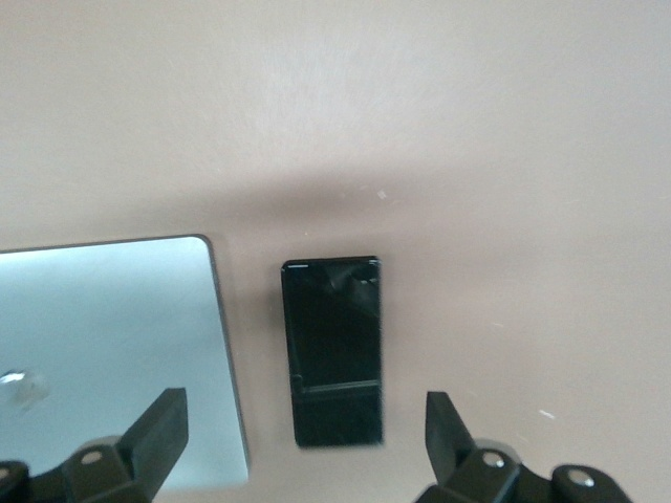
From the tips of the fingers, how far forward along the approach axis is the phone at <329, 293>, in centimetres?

Approximately 13.2 cm.

